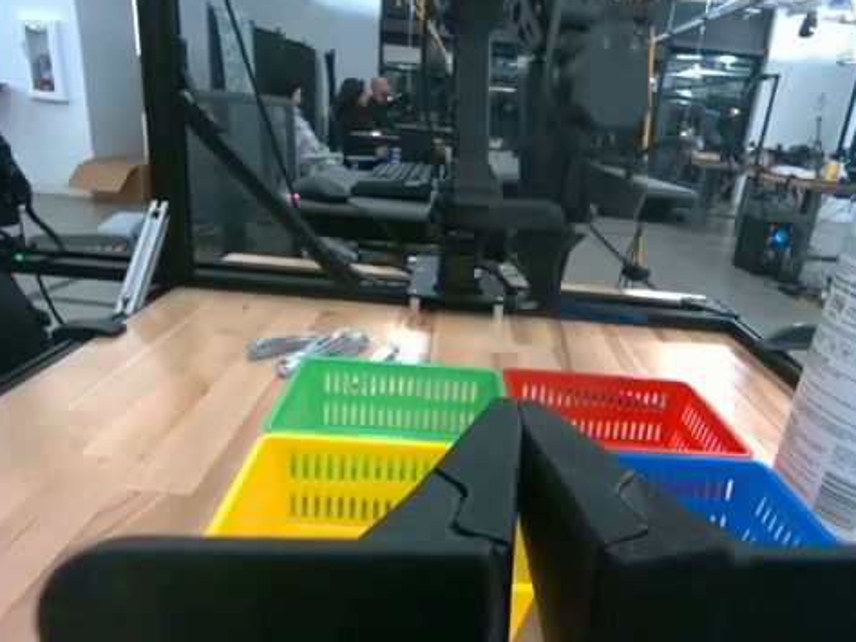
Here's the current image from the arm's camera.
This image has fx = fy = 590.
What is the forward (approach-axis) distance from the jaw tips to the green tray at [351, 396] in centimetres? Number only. 30.6
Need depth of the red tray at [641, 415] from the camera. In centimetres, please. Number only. 47.0
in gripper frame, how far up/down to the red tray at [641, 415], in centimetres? down by 18.0
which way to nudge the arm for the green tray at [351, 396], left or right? left
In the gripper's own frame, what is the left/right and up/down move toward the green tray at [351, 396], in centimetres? left by 10.2, down by 15.8
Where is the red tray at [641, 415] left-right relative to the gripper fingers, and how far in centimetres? right by 12.7
